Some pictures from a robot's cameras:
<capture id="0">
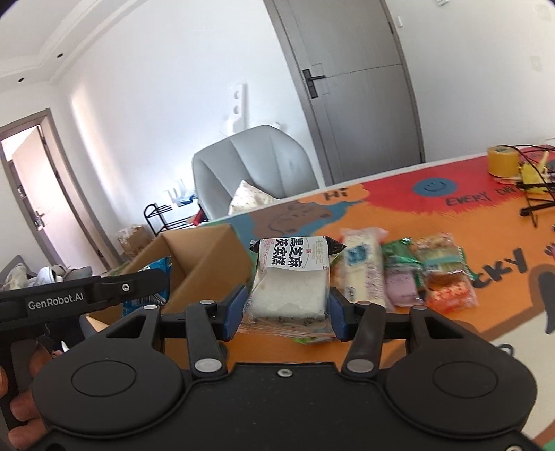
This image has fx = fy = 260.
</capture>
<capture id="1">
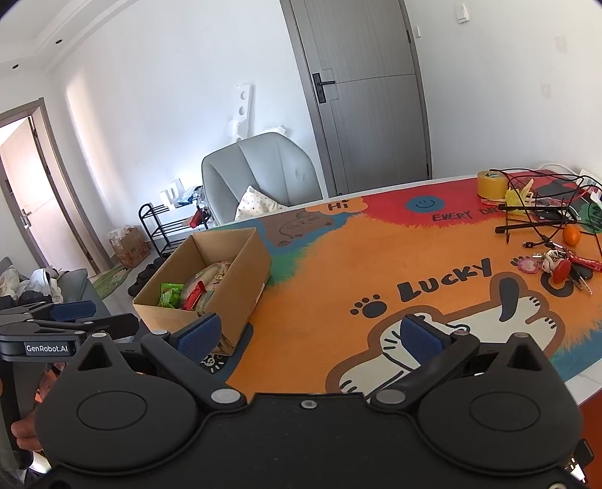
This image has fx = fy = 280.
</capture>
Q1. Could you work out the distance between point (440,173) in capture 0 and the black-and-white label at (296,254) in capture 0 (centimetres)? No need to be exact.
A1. approx. 51 centimetres

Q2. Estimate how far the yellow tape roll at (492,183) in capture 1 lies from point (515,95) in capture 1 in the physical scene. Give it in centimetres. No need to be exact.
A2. approx. 61 centimetres

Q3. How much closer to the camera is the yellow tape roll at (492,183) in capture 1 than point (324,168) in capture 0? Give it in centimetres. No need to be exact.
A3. 147 centimetres

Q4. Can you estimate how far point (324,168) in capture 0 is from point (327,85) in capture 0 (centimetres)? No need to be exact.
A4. approx. 66 centimetres

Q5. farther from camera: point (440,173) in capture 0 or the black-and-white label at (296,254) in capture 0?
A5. point (440,173) in capture 0

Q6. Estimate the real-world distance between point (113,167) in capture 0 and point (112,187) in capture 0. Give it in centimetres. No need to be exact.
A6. approx. 24 centimetres

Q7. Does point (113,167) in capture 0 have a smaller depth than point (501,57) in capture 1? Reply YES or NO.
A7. NO

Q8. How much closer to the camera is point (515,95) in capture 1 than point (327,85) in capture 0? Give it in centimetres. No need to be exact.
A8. 94 centimetres

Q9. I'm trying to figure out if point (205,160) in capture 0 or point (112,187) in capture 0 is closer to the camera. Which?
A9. point (205,160) in capture 0

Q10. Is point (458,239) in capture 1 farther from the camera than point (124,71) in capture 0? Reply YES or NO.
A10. NO

